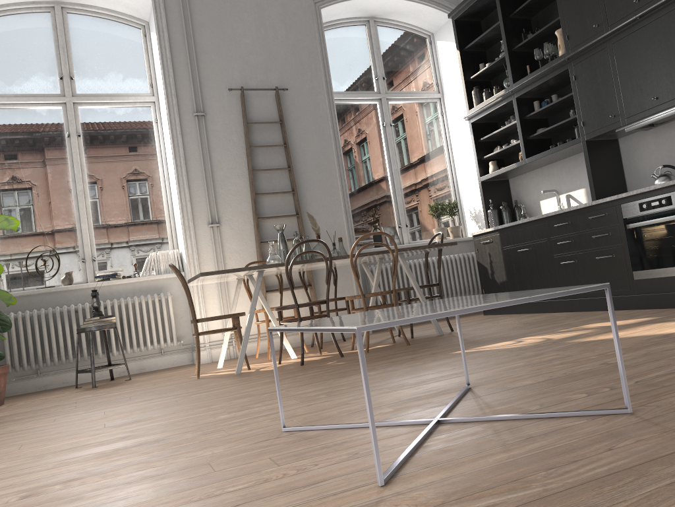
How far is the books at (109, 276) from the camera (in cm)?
585.8
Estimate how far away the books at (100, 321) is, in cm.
527.9
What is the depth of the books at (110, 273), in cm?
584.9
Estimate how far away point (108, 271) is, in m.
5.867
